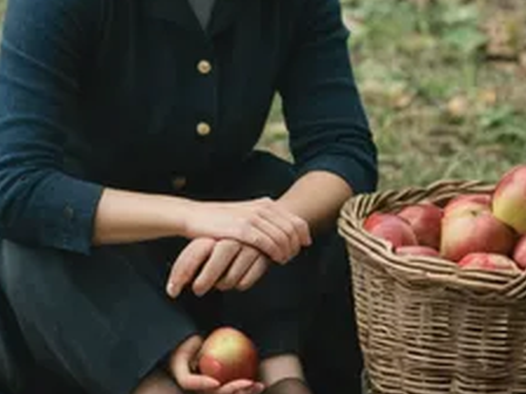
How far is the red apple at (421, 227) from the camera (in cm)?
301.4
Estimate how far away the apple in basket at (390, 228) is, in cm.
290.8
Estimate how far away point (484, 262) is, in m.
2.771
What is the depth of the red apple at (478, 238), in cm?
288.7
